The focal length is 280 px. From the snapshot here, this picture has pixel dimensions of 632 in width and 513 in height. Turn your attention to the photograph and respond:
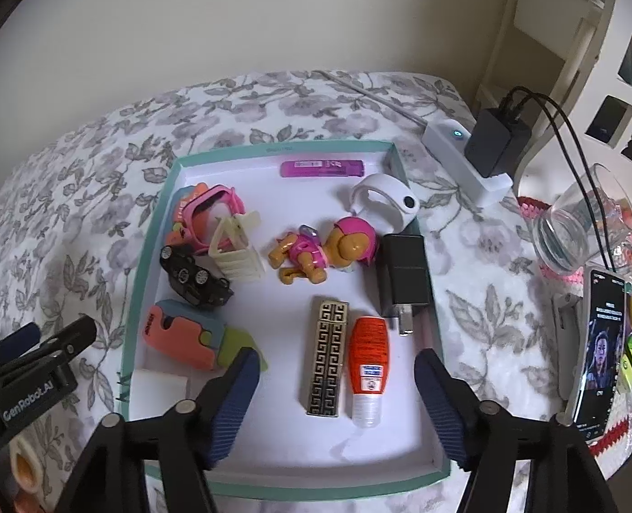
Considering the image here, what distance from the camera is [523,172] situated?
25.6 cm

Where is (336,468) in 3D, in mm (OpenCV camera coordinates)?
(12, 144, 150)

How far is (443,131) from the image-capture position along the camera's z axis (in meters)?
0.27

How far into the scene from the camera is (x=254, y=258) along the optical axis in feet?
0.61

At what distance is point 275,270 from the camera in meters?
0.22

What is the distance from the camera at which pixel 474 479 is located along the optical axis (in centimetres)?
4.0

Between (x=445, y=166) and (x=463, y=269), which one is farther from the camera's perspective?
(x=445, y=166)

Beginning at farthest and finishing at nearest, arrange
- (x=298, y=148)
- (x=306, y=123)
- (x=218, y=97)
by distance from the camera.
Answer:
1. (x=218, y=97)
2. (x=306, y=123)
3. (x=298, y=148)

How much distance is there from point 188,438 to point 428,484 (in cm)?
14.9

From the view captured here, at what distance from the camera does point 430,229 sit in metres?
0.24

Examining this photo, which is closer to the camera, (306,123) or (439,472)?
(439,472)

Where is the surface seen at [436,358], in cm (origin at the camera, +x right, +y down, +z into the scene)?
(4.5, 3.8, 9.3)

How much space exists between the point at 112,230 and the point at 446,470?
389 millimetres

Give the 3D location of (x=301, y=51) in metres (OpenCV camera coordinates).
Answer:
(-0.032, -0.357, 0.390)

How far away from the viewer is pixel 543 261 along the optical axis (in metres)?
0.22

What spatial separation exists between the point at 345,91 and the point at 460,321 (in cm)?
35.2

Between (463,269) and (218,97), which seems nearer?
(463,269)

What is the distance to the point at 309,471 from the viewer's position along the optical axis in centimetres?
15.0

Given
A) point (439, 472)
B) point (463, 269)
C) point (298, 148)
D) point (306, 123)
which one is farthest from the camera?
point (306, 123)

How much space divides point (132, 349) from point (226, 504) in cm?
13.9

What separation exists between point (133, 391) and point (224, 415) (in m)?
0.13

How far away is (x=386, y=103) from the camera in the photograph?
34.0 centimetres

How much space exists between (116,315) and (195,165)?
0.572ft
